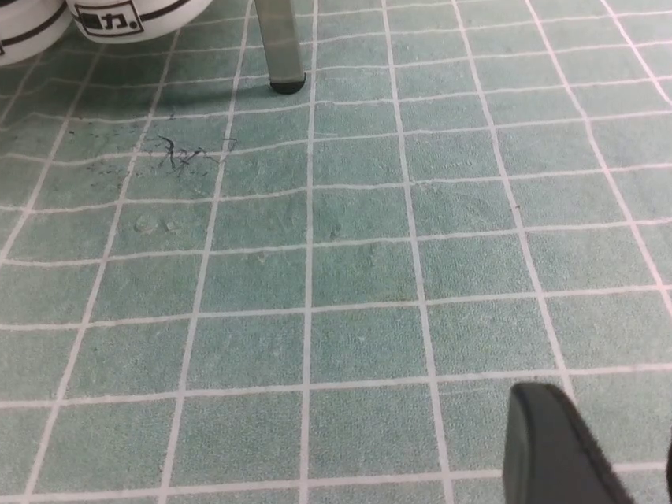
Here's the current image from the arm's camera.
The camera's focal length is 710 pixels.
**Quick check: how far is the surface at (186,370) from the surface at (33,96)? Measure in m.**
They're about 0.259 metres apart.

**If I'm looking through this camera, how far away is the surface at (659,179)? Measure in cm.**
It's roughly 33.4 centimetres from the lens.

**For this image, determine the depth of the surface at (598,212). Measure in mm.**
321 millimetres from the camera.

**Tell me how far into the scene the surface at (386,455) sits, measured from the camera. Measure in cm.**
Approximately 24.2 centimetres.

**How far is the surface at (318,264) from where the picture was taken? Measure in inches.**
Somewhere near 12.4 inches.

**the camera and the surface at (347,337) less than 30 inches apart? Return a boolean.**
True

